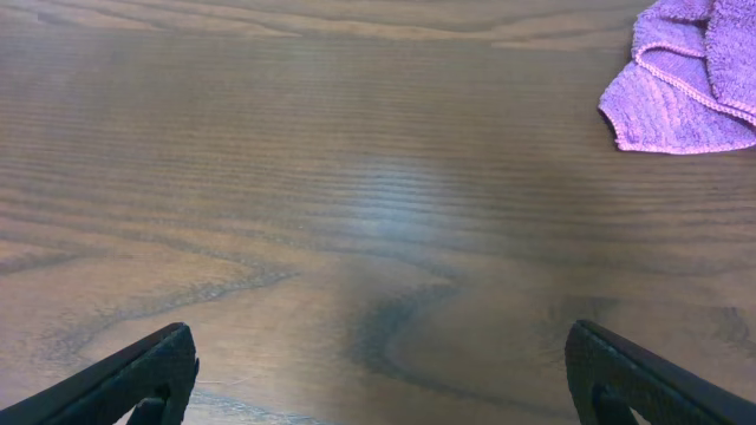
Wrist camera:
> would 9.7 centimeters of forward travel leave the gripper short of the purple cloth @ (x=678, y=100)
Yes.
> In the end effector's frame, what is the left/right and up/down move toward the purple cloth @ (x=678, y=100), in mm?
Move 188 millimeters right and 35 millimeters up.
